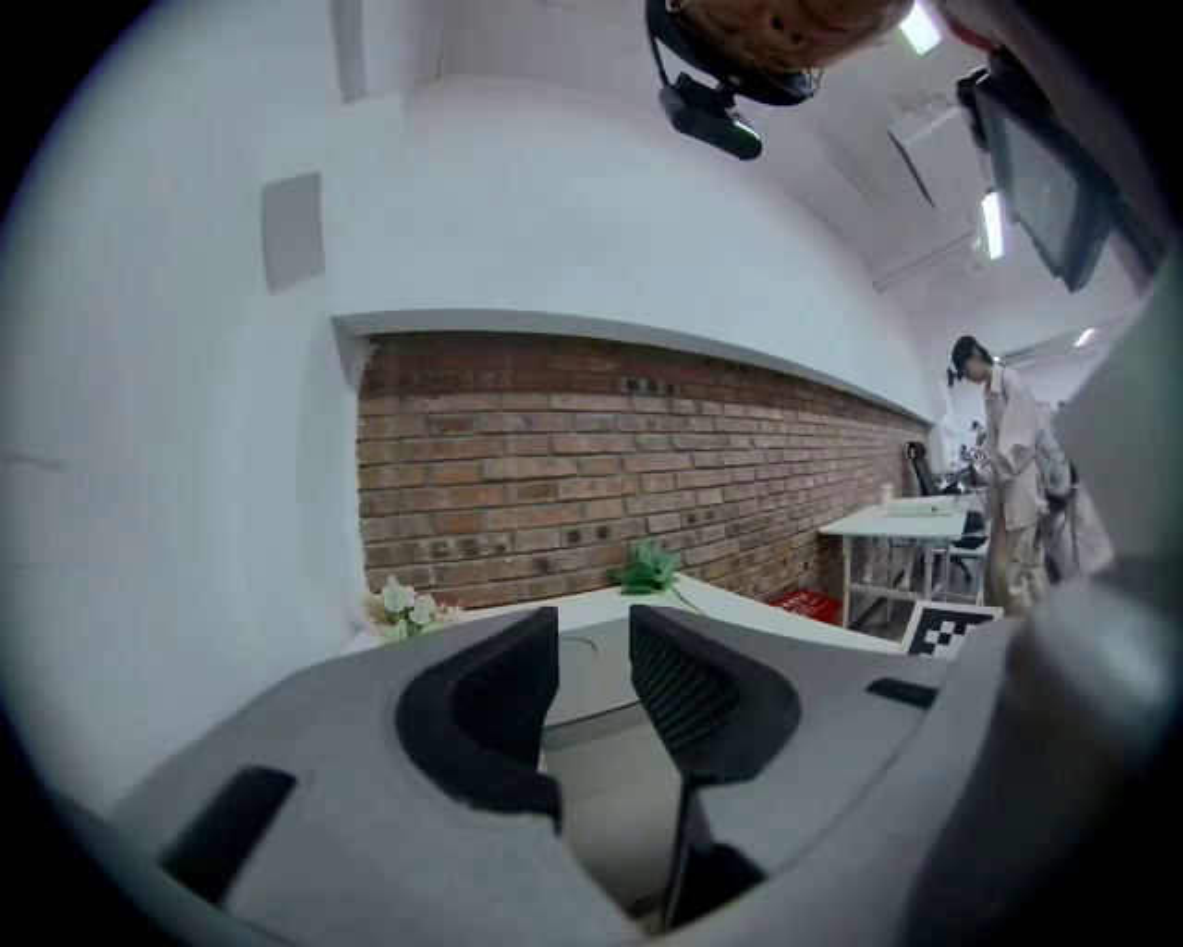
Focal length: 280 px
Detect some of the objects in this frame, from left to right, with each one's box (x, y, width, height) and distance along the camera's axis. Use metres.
- white table: [342, 577, 556, 78], 0.575 m
- white flower bouquet: [368, 579, 94, 65], 0.415 m
- green leafy plant: [612, 542, 94, 72], 0.637 m
- red plastic crate: [769, 590, 72, 35], 0.791 m

